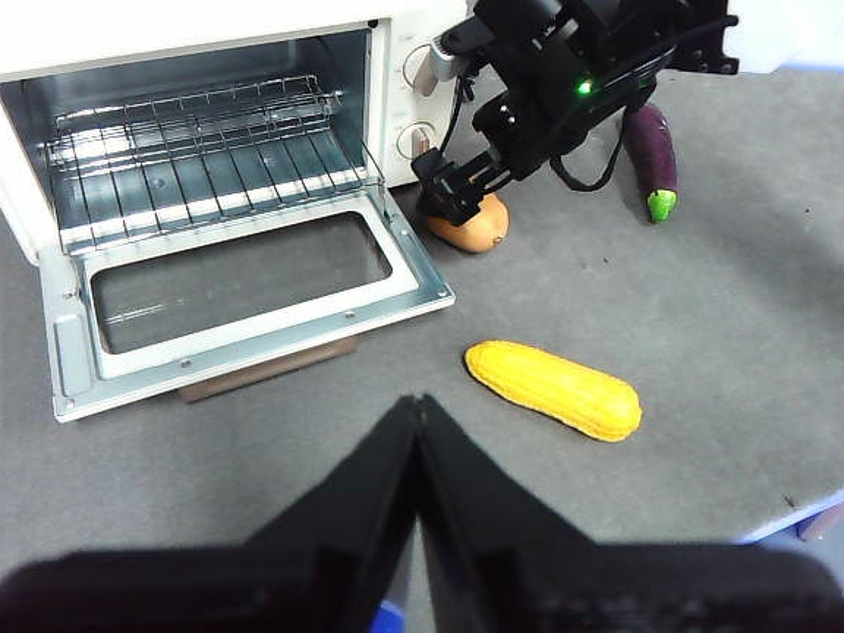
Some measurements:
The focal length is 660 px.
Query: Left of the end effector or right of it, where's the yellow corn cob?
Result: Right.
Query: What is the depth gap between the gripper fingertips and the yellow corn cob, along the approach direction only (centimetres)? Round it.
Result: Roughly 32 centimetres.
